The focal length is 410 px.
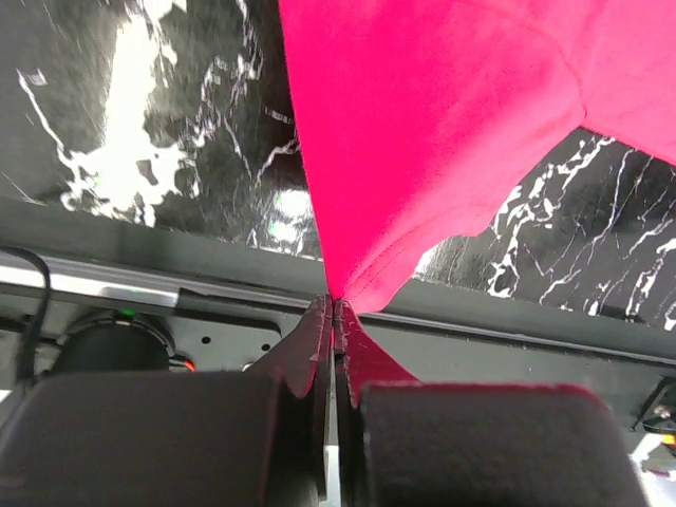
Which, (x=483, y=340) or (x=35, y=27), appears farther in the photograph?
(x=483, y=340)

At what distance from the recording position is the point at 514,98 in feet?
0.80

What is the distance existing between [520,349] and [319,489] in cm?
32.9

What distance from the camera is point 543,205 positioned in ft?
0.99

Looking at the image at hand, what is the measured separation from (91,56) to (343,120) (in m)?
0.13

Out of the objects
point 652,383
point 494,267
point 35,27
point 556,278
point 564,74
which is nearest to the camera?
point 35,27

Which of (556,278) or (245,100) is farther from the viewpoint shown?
(556,278)

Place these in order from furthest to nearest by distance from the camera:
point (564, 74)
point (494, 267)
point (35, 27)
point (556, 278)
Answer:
point (556, 278), point (494, 267), point (564, 74), point (35, 27)

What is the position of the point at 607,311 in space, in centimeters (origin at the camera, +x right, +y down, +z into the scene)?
(24.2, 4.8, 36.8)

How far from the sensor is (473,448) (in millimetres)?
30

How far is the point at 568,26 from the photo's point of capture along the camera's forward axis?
24.0 centimetres

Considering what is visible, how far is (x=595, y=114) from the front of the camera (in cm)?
27.1

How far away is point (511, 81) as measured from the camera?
24.0 cm

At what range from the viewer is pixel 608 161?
30.0cm

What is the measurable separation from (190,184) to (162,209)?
23 millimetres

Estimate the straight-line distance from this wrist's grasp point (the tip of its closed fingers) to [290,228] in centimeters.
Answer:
12.3

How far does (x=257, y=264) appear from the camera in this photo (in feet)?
0.89

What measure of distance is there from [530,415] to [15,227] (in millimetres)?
278

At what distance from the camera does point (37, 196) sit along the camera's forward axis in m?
0.22

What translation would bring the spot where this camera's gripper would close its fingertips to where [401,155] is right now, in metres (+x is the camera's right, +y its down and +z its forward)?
(0.037, -0.077, 0.086)

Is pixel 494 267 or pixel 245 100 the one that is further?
pixel 494 267

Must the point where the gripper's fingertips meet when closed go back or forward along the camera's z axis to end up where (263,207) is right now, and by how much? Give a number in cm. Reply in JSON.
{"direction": "forward", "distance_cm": 10.3}

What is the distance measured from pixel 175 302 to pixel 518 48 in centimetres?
26.1

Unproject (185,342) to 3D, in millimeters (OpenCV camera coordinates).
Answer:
(-104, 57, 275)

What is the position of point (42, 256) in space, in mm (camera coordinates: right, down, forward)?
(-174, -1, 238)

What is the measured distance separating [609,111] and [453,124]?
0.12 meters

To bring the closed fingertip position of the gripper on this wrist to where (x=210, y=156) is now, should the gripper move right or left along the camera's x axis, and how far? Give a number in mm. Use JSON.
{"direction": "left", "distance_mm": 71}
